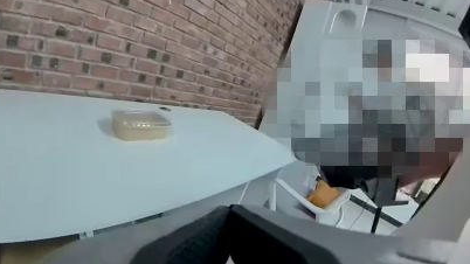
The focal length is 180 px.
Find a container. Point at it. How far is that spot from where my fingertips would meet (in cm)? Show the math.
Where the fingertips would meet: pixel (242, 204), depth ~ 11.0 cm
Container: pixel (142, 126), depth ~ 44.6 cm
Ahead = object depth - fingertip depth = 44.6 - 11.0 = 33.6 cm
Right of the fingertips ~ -24.7 cm
Down from the fingertips ~ -4.4 cm
Straight-line distance = sqrt(ahead**2 + right**2 + down**2) = sqrt(33.6**2 + (-24.7)**2 + (-4.4)**2) = 41.9 cm
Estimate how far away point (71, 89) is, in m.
0.54
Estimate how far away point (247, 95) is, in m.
1.39
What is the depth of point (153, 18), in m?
0.66
